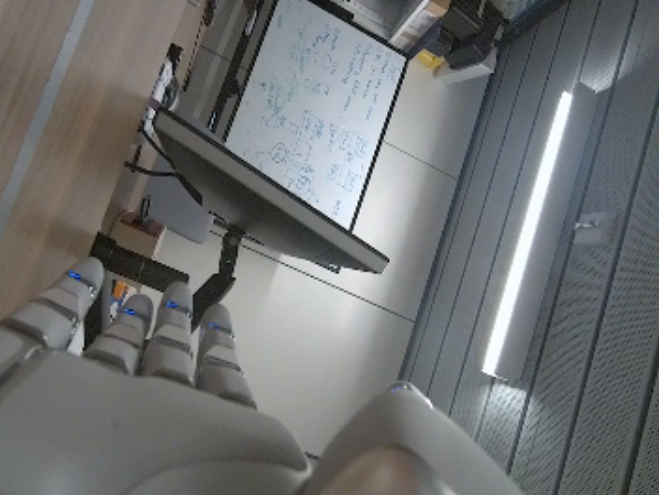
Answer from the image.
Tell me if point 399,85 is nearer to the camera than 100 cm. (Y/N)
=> N
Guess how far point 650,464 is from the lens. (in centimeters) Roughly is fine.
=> 135 cm
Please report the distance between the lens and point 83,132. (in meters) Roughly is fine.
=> 0.30 m
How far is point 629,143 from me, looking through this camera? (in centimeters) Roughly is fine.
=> 183 cm
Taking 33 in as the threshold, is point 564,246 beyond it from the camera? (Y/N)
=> Y
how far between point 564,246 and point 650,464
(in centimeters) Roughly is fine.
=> 80 cm
